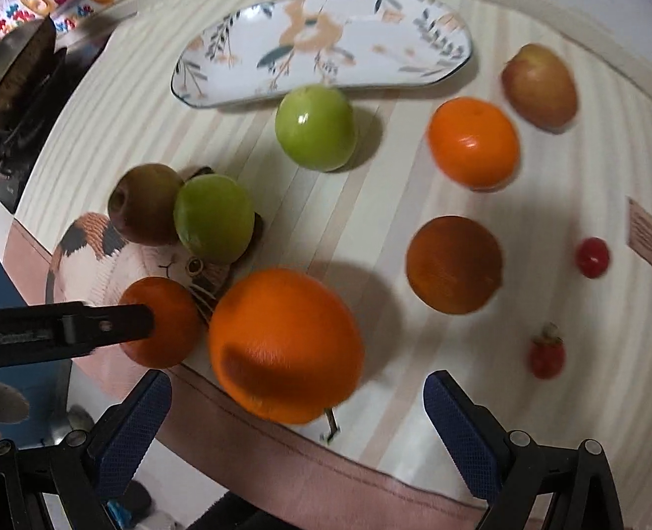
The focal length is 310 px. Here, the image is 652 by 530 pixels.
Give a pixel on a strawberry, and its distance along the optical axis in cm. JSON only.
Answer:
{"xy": [546, 350], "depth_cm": 14.2}

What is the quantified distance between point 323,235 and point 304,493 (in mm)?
177

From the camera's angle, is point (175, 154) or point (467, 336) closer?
point (467, 336)

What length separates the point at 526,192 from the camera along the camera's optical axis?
0.179 metres

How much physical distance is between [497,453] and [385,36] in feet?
0.986

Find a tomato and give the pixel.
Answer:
[591,256]

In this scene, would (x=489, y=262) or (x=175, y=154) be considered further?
(x=175, y=154)

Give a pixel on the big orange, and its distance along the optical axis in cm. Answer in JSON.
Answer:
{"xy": [284, 345], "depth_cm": 12.7}

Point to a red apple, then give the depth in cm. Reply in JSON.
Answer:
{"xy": [145, 204], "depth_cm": 18.4}

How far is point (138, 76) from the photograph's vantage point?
0.959ft

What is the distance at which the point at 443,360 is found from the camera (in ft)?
0.559

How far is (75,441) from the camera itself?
5.4cm

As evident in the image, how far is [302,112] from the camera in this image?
162mm

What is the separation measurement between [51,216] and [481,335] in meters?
0.479

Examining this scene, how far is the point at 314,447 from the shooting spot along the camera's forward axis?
0.172 metres

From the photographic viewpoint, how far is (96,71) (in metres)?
0.337

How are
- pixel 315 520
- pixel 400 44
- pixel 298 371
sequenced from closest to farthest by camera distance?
1. pixel 298 371
2. pixel 315 520
3. pixel 400 44

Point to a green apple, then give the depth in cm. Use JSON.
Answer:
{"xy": [214, 218], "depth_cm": 17.4}

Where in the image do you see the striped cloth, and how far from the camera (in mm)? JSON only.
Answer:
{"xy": [149, 112], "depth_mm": 266}

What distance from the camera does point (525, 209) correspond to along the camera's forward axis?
17.7 cm

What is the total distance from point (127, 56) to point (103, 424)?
0.512 metres

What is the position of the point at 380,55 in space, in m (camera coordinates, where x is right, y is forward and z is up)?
(0.050, 0.214, 0.178)

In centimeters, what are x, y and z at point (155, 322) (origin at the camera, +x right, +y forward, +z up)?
(-10.4, 16.5, -3.4)
